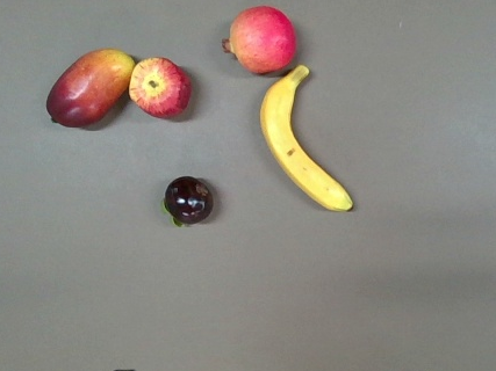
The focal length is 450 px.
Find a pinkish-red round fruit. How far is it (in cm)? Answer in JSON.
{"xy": [261, 41], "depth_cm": 50.9}
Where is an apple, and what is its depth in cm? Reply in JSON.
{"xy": [160, 86], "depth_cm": 52.4}
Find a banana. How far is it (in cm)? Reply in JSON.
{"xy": [306, 173], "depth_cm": 56.0}
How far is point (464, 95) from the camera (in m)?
0.585
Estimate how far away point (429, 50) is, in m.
0.578
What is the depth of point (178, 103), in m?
0.535
